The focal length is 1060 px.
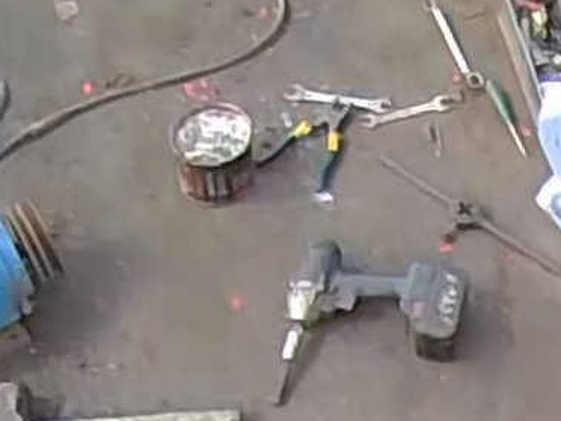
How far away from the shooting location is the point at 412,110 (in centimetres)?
185.2

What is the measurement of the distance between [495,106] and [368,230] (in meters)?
0.353

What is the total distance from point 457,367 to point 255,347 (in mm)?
301

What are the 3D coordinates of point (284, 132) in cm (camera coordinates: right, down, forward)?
(0.7, -13.9, 187.8)

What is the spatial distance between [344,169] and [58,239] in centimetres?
48.5

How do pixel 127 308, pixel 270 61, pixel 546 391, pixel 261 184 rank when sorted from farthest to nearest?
pixel 270 61 > pixel 261 184 > pixel 127 308 > pixel 546 391

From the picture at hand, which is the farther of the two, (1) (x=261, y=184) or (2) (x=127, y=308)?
(1) (x=261, y=184)

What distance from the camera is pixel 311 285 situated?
154.2 centimetres

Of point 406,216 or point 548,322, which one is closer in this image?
point 548,322

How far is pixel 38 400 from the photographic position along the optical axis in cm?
153.3

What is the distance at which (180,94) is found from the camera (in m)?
1.953

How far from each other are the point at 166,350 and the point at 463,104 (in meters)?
0.691

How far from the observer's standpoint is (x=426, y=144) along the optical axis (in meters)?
1.781

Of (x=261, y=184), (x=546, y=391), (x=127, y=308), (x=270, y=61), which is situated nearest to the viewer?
(x=546, y=391)

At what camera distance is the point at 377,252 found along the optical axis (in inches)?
65.72

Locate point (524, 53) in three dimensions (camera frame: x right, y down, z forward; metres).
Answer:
(0.454, -0.292, 1.944)

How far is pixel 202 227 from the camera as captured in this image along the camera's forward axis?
1.757 m

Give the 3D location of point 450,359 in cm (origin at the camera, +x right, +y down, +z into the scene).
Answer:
(24.3, 21.3, 150.5)

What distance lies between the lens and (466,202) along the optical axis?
170.2 centimetres

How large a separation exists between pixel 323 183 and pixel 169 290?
326 mm

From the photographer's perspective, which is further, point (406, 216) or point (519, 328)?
point (406, 216)

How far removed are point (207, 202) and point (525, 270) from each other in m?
0.538

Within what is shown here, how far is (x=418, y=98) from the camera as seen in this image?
1880 millimetres
